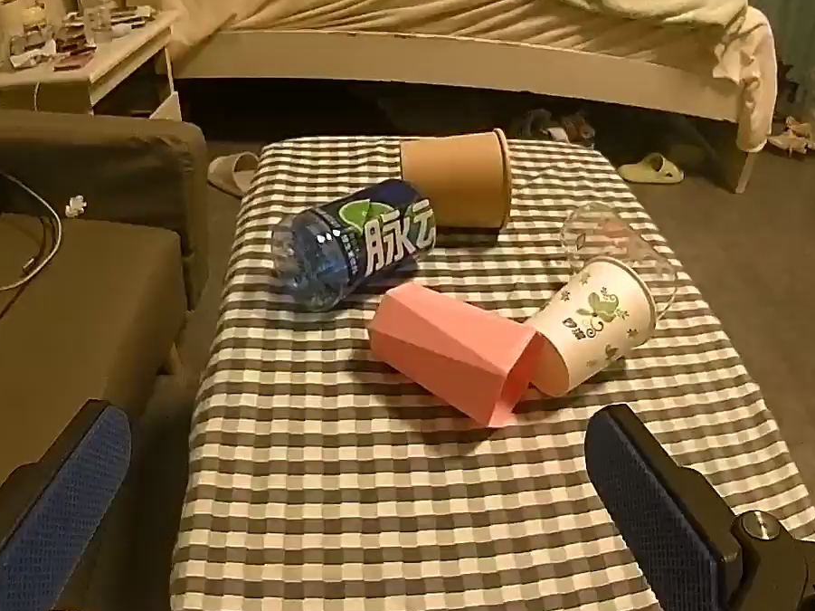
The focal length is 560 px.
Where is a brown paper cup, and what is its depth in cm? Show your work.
Pixel: (464, 174)
Edge pixels: (452, 136), (462, 227)
Apparent span = √((462 − 452)² + (227 − 136)²) = 92 px
Real span ≈ 7.5 cm
Distance = focal length × real span / apparent span = 560 × 7.5 / 92 = 45.7 cm
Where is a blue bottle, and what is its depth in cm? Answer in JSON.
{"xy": [333, 247], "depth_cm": 37.0}
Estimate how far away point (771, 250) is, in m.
1.311
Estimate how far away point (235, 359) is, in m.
0.360
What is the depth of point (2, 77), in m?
0.967
